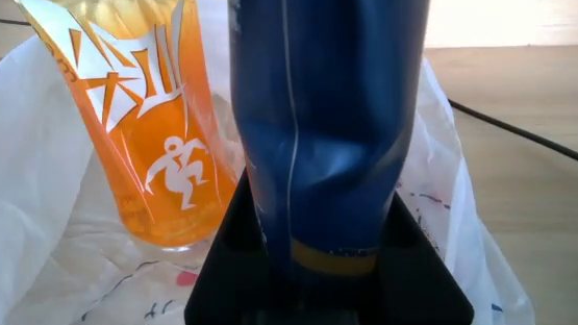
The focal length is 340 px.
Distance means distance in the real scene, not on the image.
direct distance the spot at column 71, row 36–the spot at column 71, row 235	13 cm
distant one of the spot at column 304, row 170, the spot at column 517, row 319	The spot at column 517, row 319
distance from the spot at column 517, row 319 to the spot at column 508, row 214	9 cm
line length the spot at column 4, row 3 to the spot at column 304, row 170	53 cm
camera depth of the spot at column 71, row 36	12 cm
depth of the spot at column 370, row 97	5 cm
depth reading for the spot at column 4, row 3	41 cm
